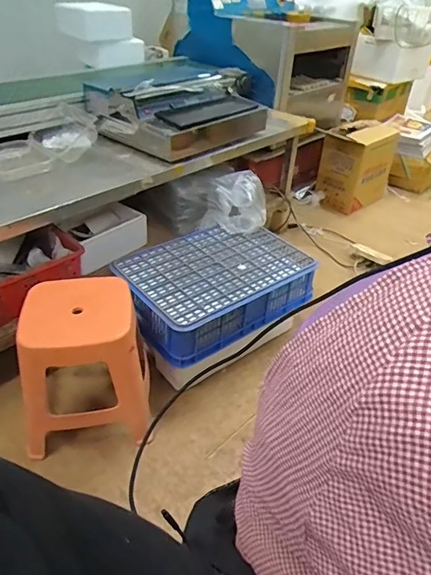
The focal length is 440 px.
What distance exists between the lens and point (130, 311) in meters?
0.99

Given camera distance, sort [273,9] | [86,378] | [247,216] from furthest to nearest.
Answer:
[273,9] → [247,216] → [86,378]

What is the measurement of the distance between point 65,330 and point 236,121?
100.0cm

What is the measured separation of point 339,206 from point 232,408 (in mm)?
1459

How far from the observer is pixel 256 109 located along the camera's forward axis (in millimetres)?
1565

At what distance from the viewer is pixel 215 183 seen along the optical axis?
1517 mm

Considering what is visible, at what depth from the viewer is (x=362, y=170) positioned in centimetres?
224.8

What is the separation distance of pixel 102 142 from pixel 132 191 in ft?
0.63

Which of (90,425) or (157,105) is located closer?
(90,425)

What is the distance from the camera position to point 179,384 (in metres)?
1.27

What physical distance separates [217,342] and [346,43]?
5.750 ft

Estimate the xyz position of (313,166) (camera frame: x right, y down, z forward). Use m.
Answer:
(0.555, -0.683, 2.477)

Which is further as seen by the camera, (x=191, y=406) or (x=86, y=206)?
(x=191, y=406)

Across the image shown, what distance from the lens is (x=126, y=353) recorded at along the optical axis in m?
1.00

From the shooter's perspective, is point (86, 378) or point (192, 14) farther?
point (192, 14)

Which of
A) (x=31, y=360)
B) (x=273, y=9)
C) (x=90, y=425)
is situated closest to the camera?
(x=31, y=360)

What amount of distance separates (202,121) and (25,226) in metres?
0.68

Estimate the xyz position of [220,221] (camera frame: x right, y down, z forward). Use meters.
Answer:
(0.018, -0.243, 1.613)

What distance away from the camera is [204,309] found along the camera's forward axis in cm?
122.0

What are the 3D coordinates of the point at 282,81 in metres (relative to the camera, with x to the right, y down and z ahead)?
(0.299, -0.911, 1.934)

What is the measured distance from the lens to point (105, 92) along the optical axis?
1.35 m

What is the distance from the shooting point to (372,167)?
226.5cm

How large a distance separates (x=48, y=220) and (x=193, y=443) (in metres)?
0.68
